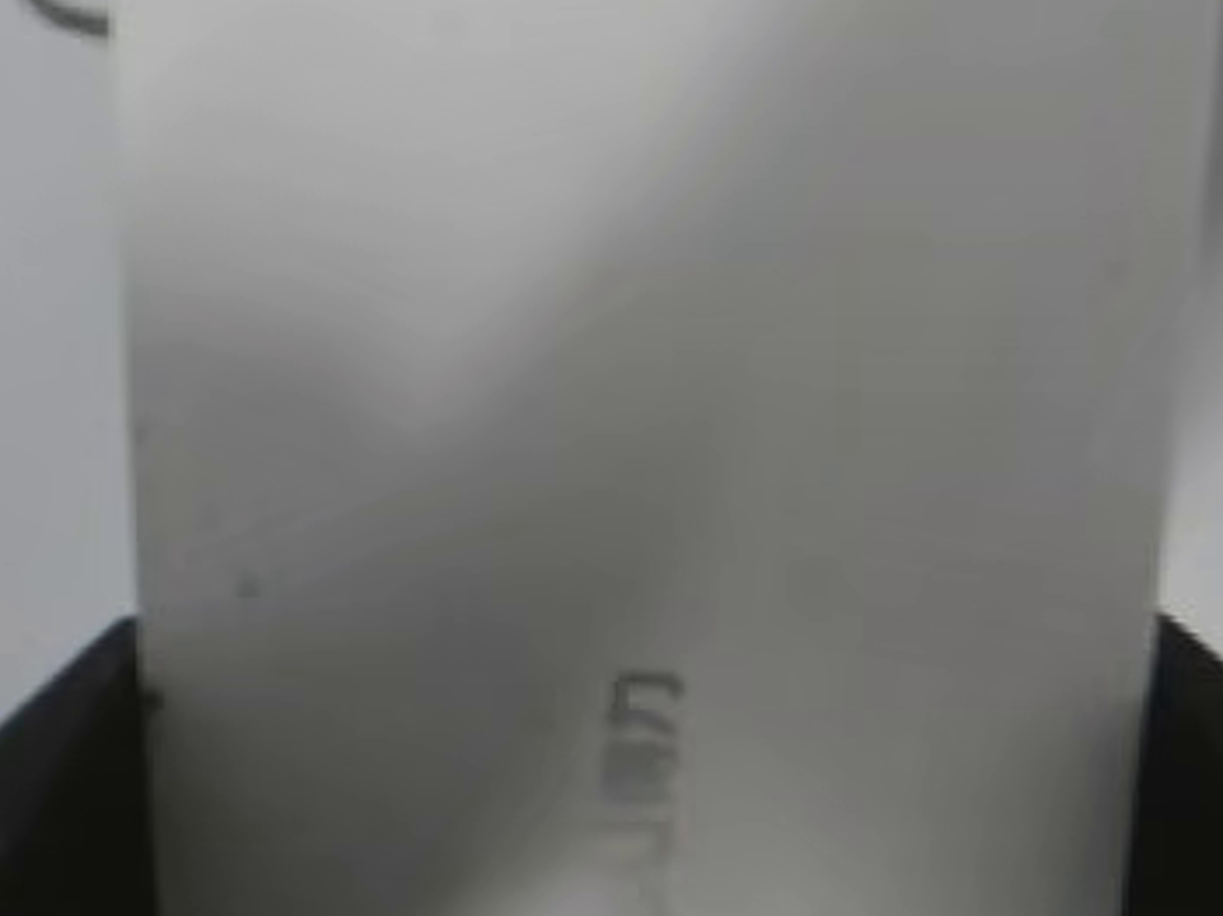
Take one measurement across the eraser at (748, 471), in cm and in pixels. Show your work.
Actual size ≈ 6.3 cm
Opposite edges: (134, 471), (1165, 471)
Size in pixels = 1165 − 134 = 1031 px
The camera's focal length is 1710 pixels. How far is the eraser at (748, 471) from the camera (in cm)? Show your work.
Distance = focal length × actual size / size in pixels = 1710 × 6.3 / 1031 = 10.4 cm
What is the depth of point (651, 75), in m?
0.101
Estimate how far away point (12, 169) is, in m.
0.208
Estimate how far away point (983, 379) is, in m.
0.104
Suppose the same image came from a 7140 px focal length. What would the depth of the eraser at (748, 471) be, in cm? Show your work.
Distance = focal length × actual size / size in pixels = 7140 × 6.3 / 1031 = 43.6 cm
